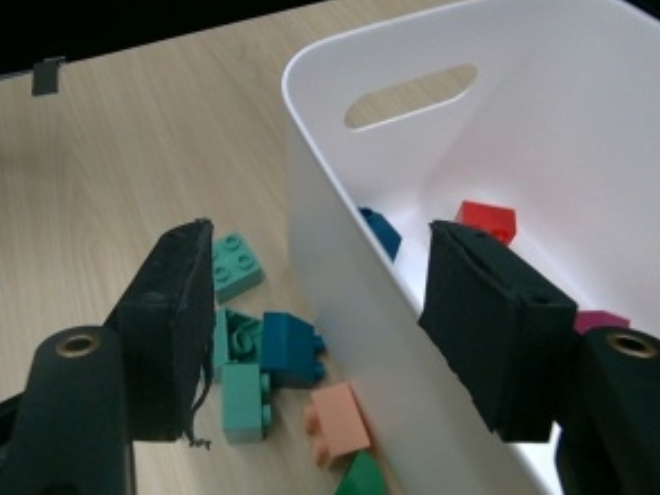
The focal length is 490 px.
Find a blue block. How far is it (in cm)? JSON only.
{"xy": [291, 363], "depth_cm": 25.3}
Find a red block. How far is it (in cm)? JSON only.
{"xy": [489, 219], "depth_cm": 29.3}
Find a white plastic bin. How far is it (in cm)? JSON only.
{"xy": [595, 131], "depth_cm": 26.3}
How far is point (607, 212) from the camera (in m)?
0.274
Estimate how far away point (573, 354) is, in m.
0.069
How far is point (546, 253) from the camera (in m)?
0.314
